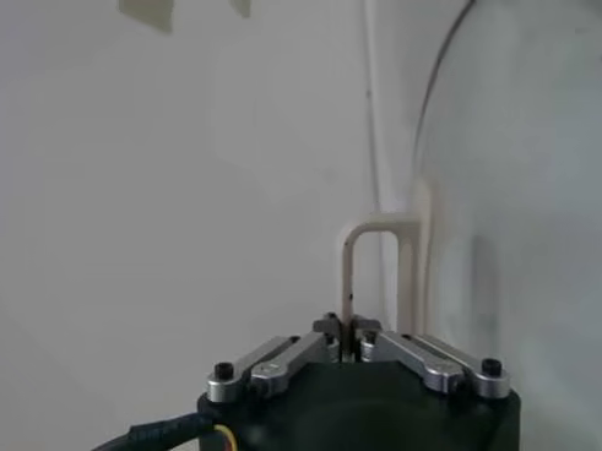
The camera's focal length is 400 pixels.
Input: So how far is point (158, 228) from point (531, 341)?
(1) 31 cm
(2) 55 cm
(3) 10 cm
(4) 18 cm
Output: 2
Input: From where this photo was taken, how far away is point (158, 228)?
(1) 43 cm
(2) 62 cm
(3) 88 cm
(4) 126 cm
Output: 2
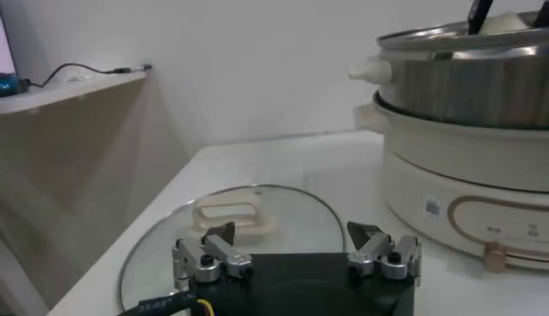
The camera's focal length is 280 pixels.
Input: So how far is point (233, 15) from point (450, 136)?
(1) 37 cm
(2) 17 cm
(3) 54 cm
(4) 25 cm
Output: 3
Input: From where this photo was taken, how far away is point (233, 15)?
(1) 41 cm
(2) 62 cm
Output: 2
